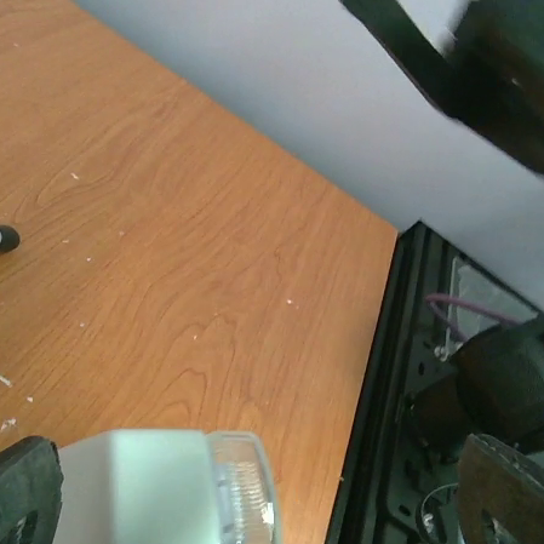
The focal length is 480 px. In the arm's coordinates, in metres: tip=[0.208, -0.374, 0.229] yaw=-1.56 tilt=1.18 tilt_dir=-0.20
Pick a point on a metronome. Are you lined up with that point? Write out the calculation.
Metronome: pixel (170, 503)
Going straight down, the gripper lands at: (209, 499)
Gap right in the image: about -0.010 m
Gap up in the image: about -0.002 m
Image right, in the arm's axes = (cos(yaw), sin(yaw)) = (cos(-1.56), sin(-1.56)) = (0.011, -1.000)
Image up, in the arm's axes = (-sin(yaw), cos(yaw)) = (1.000, 0.011)
Move = gap right * image right + gap up * image up = -0.010 * (0.011, -1.000) + (-0.002) * (1.000, 0.011) = (-0.002, 0.010) m
New position = tip + move = (0.208, -0.374) + (-0.002, 0.010) = (0.206, -0.364) m
Length of the move = sqrt((-0.002)^2 + 0.010^2) = 0.010 m
Lined up (within 0.02 m)? 0.010 < 0.02, so yes
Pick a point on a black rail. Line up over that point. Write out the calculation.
Black rail: pixel (388, 400)
Going straight down, the gripper lands at: (209, 499)
Gap right in the image: about 0.237 m
Gap up in the image: about 0.166 m
Image right, in the arm's axes = (cos(yaw), sin(yaw)) = (cos(-1.56), sin(-1.56)) = (0.011, -1.000)
Image up, in the arm's axes = (-sin(yaw), cos(yaw)) = (1.000, 0.011)
Move = gap right * image right + gap up * image up = 0.237 * (0.011, -1.000) + 0.166 * (1.000, 0.011) = (0.169, -0.235) m
New position = tip + move = (0.208, -0.374) + (0.169, -0.235) = (0.377, -0.609) m
Length of the move = sqrt(0.169^2 + (-0.235)^2) = 0.289 m
Lined up to begin with (within 0.02 m)? 0.289 >= 0.02, so no
